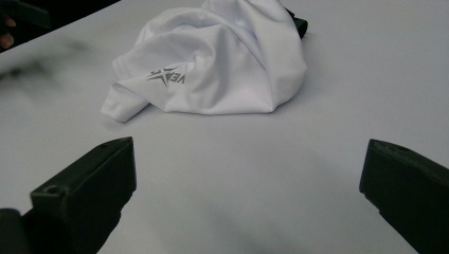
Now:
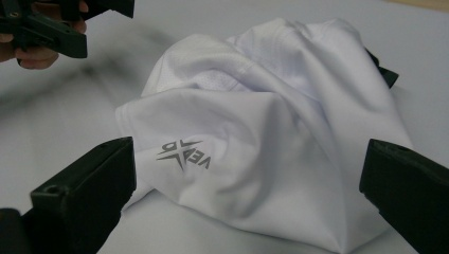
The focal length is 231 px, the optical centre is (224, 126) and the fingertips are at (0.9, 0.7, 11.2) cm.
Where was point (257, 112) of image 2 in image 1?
[212, 36]
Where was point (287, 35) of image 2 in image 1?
out of view
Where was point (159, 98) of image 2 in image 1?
[146, 43]
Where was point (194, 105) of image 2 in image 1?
[171, 42]
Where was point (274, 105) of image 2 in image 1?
[223, 31]
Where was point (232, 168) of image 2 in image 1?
[199, 74]
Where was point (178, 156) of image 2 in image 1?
[162, 77]
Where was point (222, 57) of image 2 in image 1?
[188, 12]
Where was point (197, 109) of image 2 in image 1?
[173, 45]
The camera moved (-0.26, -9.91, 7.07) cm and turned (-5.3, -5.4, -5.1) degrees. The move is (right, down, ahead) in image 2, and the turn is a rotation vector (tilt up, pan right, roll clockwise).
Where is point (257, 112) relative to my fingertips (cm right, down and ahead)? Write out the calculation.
In image 1: (212, 36)
Lens distortion: small
Without the rotation = (212, 36) rotated by (5.3, 5.4, 5.1) degrees = (243, 11)
Disparity in y = 11 − 112 = -101 px
Pixels from centre = 11 − 126 = -115 px
Depth = (focal length × move down − pixels from centre × move ahead) / disparity = (231 × (-9.91) − (-115) × 7.07) / (-101) = (-2289.21 − (-813.05)) / (-101) = -1476.16 / (-101) = 14.6 cm
Right of the camera = (x − centre x) × depth / focal length = (257 − 224) × 14.6 / 231 = 2.1 cm
Down from the camera = (y − centre y) × depth / focal length = (112 − 126) × 14.6 / 231 = -0.9 cm
Offset = (right, down, depth) − fingertips = (2.1, -0.9, 14.6) − (0.9, 0.7, 11.2) = (1.2, -1.6, 3.4) cm
Between the fingers? no
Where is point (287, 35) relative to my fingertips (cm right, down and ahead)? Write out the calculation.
In image 1: out of view, so can't triangulate
Estimated depth ≈ 16.1 cm
Right of the camera = (x − centre x) × depth / focal length = (287 − 224) × 16.1 / 231 = 4.4 cm
Down from the camera = (y − centre y) × depth / focal length = (35 − 126) × 16.1 / 231 = -6.3 cm
Offset = (right, down, depth) − fingertips = (4.4, -6.3, 16.1) − (0.9, 0.7, 11.2) = (3.5, -7.0, 4.9) cm
Between the fingers? no
